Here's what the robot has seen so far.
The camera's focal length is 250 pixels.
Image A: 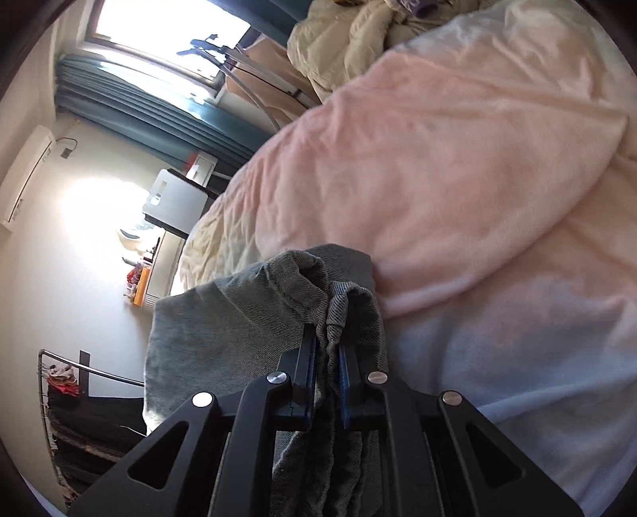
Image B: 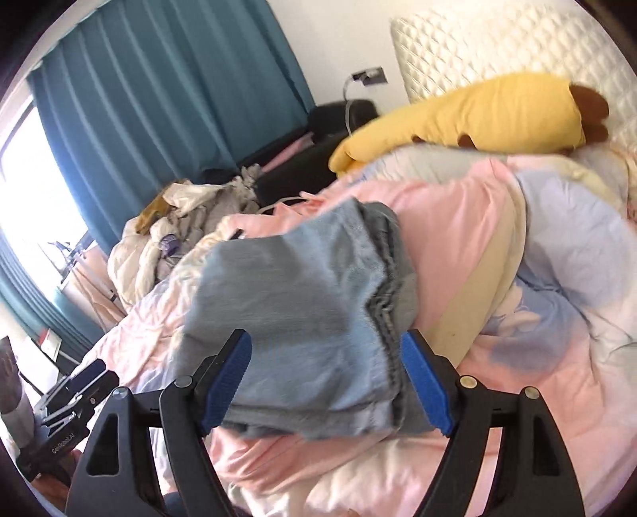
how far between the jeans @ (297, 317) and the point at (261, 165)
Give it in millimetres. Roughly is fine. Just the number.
1379
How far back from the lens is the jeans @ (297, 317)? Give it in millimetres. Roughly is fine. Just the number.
272
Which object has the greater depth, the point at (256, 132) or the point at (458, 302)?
point at (256, 132)
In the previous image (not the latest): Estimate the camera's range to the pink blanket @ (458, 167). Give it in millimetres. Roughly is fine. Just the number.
121
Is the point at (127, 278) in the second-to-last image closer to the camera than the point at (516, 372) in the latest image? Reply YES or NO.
NO.
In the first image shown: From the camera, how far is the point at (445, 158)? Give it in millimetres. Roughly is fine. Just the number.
129
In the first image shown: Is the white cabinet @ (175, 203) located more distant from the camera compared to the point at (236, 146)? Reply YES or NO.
NO.
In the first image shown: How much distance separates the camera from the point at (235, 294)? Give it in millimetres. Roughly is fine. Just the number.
159
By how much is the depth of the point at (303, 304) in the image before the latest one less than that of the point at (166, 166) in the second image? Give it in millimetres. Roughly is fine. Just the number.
1045
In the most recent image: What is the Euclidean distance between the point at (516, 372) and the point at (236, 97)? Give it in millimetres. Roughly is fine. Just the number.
1711
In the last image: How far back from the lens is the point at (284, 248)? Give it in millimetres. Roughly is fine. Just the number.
330
